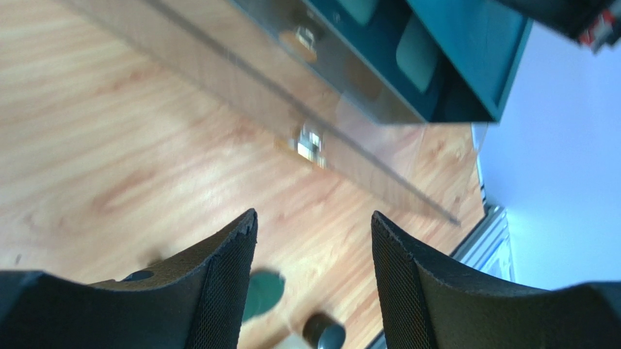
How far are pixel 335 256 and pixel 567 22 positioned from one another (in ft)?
1.054

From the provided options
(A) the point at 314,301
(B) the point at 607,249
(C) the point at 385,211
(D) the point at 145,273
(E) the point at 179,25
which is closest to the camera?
(D) the point at 145,273

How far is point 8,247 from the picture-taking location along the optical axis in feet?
0.721

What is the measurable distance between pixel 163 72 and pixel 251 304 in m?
0.237

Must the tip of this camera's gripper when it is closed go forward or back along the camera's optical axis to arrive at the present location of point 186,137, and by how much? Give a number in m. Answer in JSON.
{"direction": "forward", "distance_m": 0.133}

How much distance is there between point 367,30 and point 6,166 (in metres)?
0.297

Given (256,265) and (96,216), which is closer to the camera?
(96,216)

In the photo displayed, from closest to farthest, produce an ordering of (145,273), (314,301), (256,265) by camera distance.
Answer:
(145,273) < (256,265) < (314,301)

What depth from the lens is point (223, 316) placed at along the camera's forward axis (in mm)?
94

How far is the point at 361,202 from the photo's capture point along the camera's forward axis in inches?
16.79

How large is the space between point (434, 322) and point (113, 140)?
268mm

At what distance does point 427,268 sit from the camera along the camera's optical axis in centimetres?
8.2

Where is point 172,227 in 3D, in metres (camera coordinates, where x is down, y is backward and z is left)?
(0.045, -0.284, 0.129)

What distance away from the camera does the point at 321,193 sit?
1.258ft

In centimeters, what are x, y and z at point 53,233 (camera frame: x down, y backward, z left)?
(4.2, -23.3, 19.6)

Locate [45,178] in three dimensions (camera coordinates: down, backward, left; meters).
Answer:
(0.001, -0.227, 0.196)

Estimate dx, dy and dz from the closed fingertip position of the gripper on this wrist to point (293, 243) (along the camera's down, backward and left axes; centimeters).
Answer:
(5.8, -21.6, 2.4)

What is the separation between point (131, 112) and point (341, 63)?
195mm

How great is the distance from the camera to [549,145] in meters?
0.555

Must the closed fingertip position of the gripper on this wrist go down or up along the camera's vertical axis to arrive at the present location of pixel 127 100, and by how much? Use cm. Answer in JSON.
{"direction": "up", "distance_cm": 8.2}

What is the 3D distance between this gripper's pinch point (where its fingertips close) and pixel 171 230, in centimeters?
18.8

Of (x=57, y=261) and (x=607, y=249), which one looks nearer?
(x=57, y=261)

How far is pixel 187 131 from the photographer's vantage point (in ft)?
0.926

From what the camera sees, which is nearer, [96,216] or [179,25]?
[96,216]

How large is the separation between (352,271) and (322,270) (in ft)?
0.179

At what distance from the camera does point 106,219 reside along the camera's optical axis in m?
0.252

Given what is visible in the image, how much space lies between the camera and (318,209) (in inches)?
15.08
